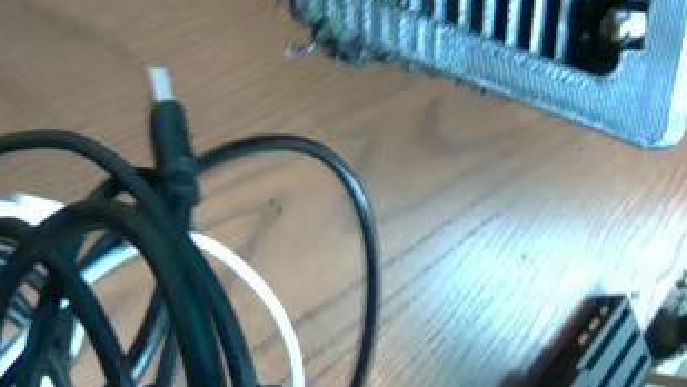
In camera coordinates, pixel [143, 132] has a depth of 0.32 m.
From the camera's viewpoint, the closer of pixel [621, 165] and pixel [356, 381] is pixel [356, 381].
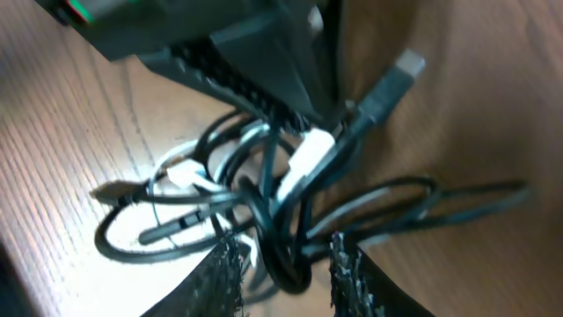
In camera coordinates, pixel [447, 204] has a depth of 0.18 m.
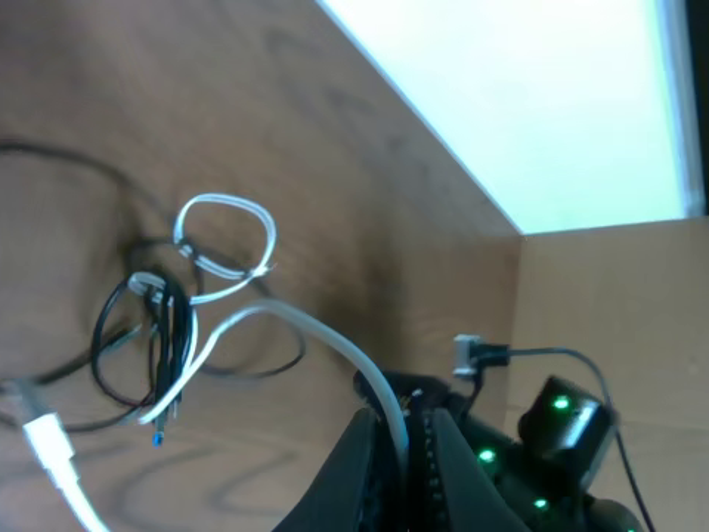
In camera coordinates, pixel [48, 234] has a depth of 0.37 m.
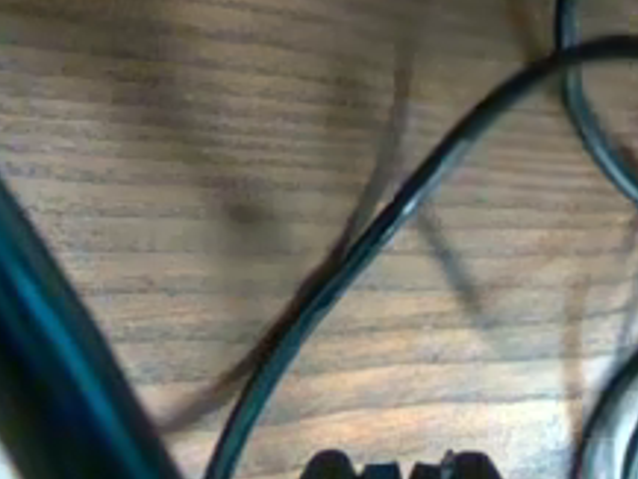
In camera coordinates, pixel [48, 136] has a depth of 0.14 m.
